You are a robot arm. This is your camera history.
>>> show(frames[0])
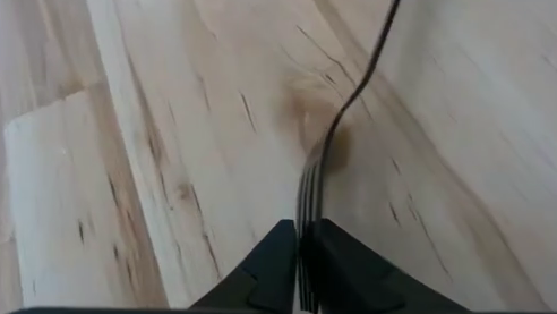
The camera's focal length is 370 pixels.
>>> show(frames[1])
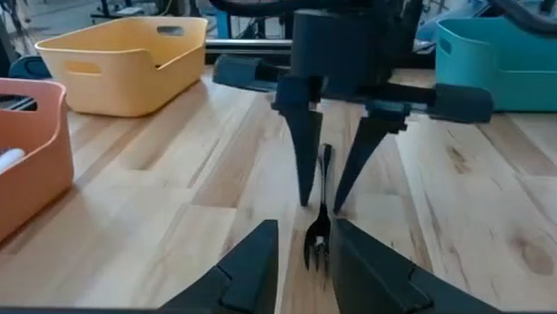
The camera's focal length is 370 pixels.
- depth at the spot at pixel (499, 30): 48.5 cm
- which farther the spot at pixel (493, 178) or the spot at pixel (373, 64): The spot at pixel (493, 178)
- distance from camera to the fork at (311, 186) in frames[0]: 11.6 cm
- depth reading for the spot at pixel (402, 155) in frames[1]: 34.1 cm
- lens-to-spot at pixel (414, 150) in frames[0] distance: 11.7 cm
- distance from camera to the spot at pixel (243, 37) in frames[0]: 14.4 cm
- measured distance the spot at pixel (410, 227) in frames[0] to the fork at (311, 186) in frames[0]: 3.2 cm
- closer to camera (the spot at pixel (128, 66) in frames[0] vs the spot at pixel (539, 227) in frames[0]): The spot at pixel (539, 227) in frames[0]
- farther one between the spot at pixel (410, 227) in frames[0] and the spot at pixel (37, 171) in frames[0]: The spot at pixel (37, 171) in frames[0]
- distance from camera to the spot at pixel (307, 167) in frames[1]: 26.4 cm
